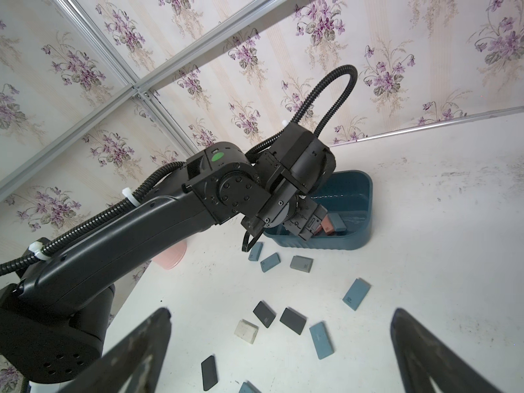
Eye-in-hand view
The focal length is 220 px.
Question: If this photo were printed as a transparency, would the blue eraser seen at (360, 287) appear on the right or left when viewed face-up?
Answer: right

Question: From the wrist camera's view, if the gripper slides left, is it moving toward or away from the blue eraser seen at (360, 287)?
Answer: away from

